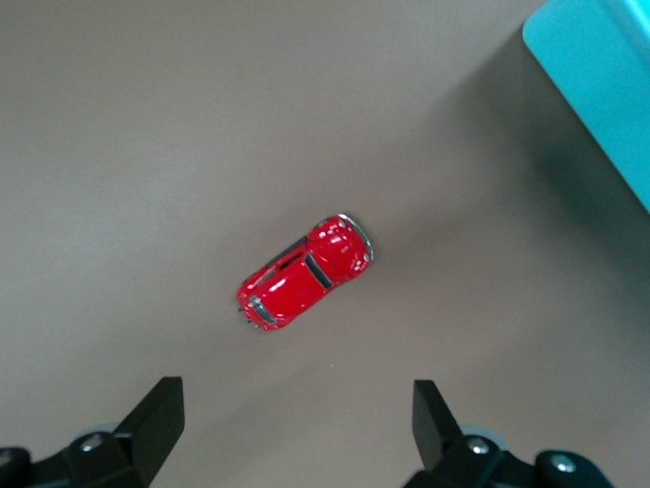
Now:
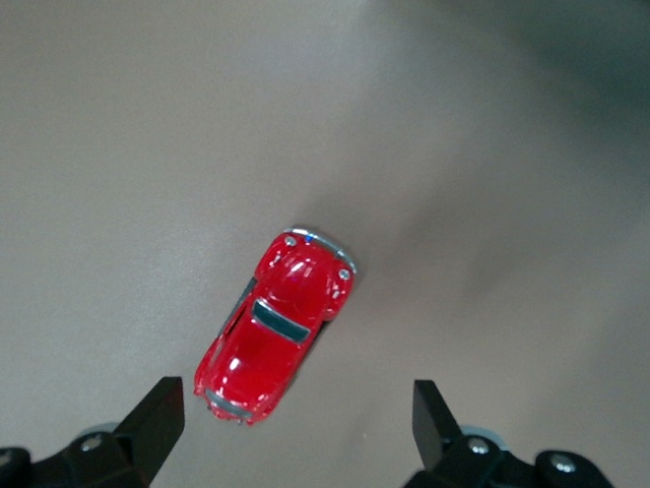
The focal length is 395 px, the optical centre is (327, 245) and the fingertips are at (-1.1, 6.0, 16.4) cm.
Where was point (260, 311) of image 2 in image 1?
[308, 260]
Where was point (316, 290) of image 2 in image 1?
[346, 261]
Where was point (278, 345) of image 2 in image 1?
[312, 285]
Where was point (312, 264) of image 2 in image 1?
[349, 244]
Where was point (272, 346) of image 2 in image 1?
[308, 284]
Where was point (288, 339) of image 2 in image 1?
[320, 284]
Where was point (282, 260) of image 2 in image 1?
[331, 234]
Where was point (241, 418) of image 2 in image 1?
[263, 322]
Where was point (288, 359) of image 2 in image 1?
[313, 297]
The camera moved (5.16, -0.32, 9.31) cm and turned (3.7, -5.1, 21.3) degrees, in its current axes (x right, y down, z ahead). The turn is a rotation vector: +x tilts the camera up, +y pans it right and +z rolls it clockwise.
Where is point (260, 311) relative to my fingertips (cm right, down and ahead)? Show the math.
In image 1: (308, 260)
Lens distortion: small
Corrected for the turn = (308, 260) rotated by (-3.7, 5.1, -21.3) degrees = (354, 285)
Parallax in x = 354 - 260 = 94 px
Pixels from centre = 354 - 327 = 27 px
Depth = (focal length * move right - pixels from centre * move ahead) / parallax = (395 * 5.16 - 27 * 9.31) / 94 = (2038.2 - 251.37) / 94 = 1786.83 / 94 = 19.0 cm
Right of the camera = (x - centre x) * depth / focal length = (260 - 327) * 19.0 / 395 = -3.2 cm
Down from the camera = (y - centre y) * depth / focal length = (311 - 245) * 19.0 / 395 = 3.2 cm
Offset = (right, down, depth) - fingertips = (-3.2, 3.2, 19.0) - (-1.1, 6.0, 16.4) = (-2.1, -2.8, 2.6) cm
Is that point where the fingertips would close? no
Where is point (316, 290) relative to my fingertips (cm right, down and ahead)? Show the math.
In image 1: (346, 261)
Lens distortion: small
Corrected for the turn = (346, 261) rotated by (-3.7, 5.1, -21.3) degrees = (390, 272)
Parallax in x = 390 - 316 = 74 px
Pixels from centre = 390 - 327 = 63 px
Depth = (focal length * move right - pixels from centre * move ahead) / parallax = (395 * 5.16 - 63 * 9.31) / 74 = (2038.2 - 586.53) / 74 = 1451.67 / 74 = 19.6 cm
Right of the camera = (x - centre x) * depth / focal length = (316 - 327) * 19.6 / 395 = -0.5 cm
Down from the camera = (y - centre y) * depth / focal length = (290 - 245) * 19.6 / 395 = 2.2 cm
Offset = (right, down, depth) - fingertips = (-0.5, 2.2, 19.6) - (-1.1, 6.0, 16.4) = (0.6, -3.8, 3.2) cm
Is that point where the fingertips would close? no
